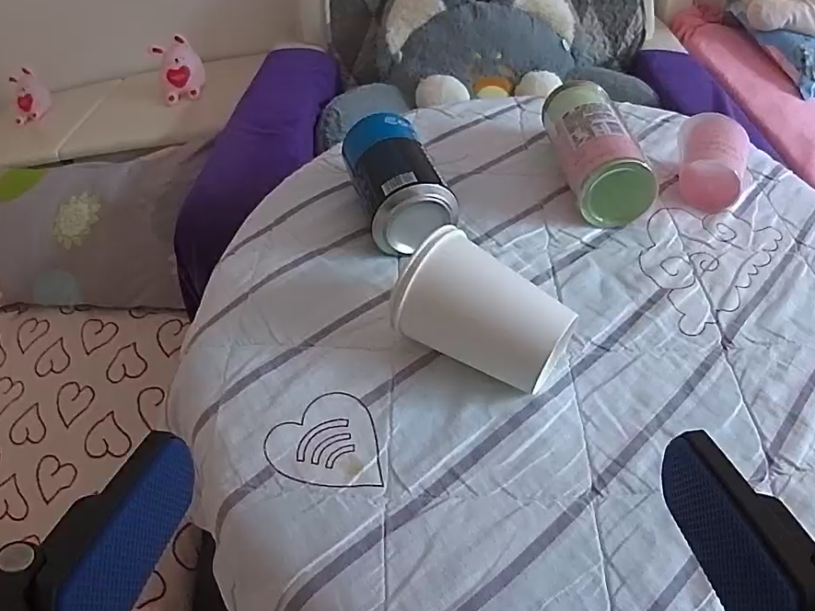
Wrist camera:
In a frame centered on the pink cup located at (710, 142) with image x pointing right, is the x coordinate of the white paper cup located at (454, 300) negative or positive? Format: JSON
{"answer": "negative"}

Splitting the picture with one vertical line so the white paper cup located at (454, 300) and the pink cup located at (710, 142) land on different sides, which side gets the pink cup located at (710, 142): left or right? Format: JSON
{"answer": "right"}

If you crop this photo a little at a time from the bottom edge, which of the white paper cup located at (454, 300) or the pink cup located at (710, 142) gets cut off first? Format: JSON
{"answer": "the white paper cup"}

